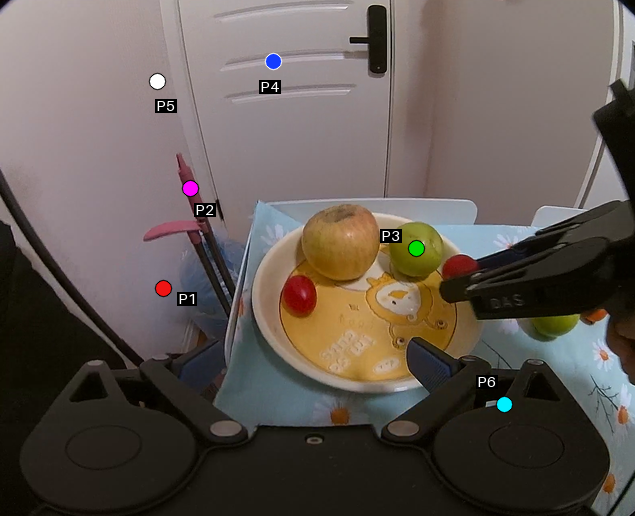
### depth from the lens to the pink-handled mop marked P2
41.8 centimetres

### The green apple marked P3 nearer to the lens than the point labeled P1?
yep

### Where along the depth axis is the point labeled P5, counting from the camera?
81.3 centimetres

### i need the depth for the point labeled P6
6.0 centimetres

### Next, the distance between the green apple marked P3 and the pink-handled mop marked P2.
33.6 centimetres

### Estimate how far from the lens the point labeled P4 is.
92.5 centimetres

